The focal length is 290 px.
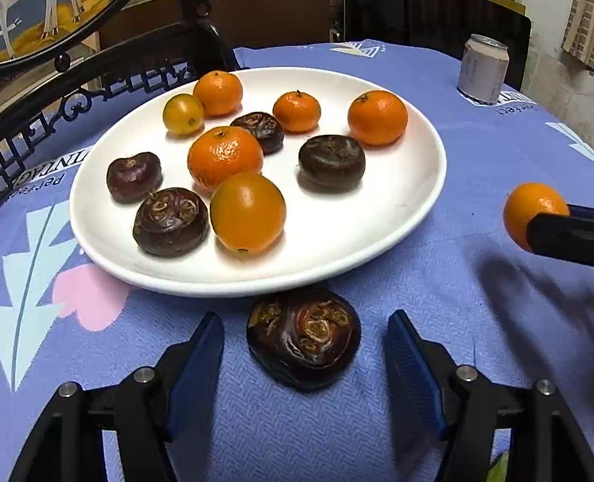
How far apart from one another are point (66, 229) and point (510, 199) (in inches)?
11.25

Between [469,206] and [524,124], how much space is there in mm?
231

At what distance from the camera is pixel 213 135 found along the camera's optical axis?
6.29 inches

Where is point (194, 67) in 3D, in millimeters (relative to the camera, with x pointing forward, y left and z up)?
(307, 132, 219)

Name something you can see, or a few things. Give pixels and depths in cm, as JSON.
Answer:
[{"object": "white plate", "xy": [407, 225], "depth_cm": 11.8}, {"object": "pale drink can", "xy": [482, 69], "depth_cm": 27.4}]

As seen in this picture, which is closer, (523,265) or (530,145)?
(523,265)

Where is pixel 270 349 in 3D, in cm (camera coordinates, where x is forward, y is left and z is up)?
(10.3, 1.0, -4.0)

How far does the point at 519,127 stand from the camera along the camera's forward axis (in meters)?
0.265

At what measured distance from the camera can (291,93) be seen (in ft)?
0.687

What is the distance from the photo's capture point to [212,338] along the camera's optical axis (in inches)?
4.23

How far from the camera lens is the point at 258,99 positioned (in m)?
0.260

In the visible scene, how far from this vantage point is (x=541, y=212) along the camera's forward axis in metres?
0.098

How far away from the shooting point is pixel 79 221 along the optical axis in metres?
0.130

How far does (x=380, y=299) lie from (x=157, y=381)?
106 mm

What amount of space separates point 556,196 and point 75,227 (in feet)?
0.808

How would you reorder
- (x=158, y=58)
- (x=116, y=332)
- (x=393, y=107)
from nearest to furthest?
(x=116, y=332), (x=393, y=107), (x=158, y=58)

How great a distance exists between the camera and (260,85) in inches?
10.26
